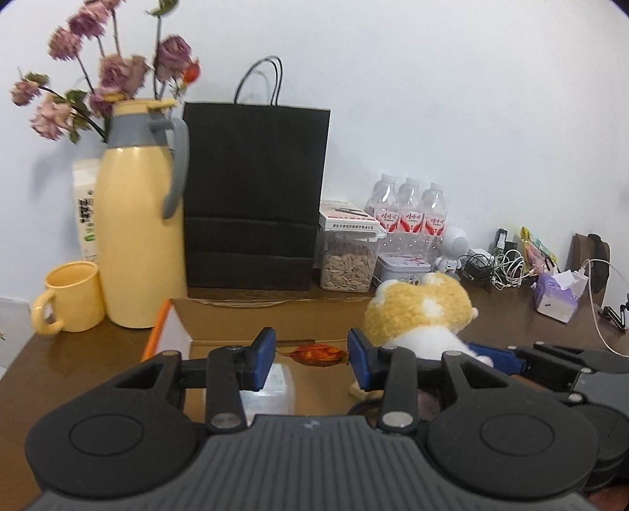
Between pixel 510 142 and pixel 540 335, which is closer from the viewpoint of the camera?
pixel 540 335

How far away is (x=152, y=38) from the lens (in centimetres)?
40.9

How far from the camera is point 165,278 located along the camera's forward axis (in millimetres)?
369

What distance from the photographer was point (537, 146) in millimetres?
657

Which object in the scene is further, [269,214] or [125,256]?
[269,214]

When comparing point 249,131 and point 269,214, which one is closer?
point 249,131

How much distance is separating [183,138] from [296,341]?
11.75 inches

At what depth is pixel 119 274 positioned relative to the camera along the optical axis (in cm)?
33.2

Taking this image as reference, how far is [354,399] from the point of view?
0.307m

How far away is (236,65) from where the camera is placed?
1.566 ft

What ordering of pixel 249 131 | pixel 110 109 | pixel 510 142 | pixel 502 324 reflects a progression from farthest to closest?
pixel 510 142, pixel 502 324, pixel 249 131, pixel 110 109

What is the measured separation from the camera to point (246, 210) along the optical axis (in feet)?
1.602

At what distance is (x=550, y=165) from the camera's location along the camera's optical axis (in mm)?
688

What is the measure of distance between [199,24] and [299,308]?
0.591 m

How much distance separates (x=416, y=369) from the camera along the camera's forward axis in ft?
0.278

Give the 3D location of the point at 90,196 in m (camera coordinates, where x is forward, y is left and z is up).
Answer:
(0.360, 0.353, 0.105)

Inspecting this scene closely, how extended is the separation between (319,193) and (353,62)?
1.040 ft

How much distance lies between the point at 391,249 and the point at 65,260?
0.799 m

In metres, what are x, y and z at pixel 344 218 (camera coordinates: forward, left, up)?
(0.482, -0.053, 0.073)

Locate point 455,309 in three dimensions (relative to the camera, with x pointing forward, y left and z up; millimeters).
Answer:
(208, -111, -37)

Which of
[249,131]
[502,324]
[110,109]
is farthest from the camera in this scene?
[502,324]

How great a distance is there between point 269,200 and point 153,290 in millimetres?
241

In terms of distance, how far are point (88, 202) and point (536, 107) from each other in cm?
114.0
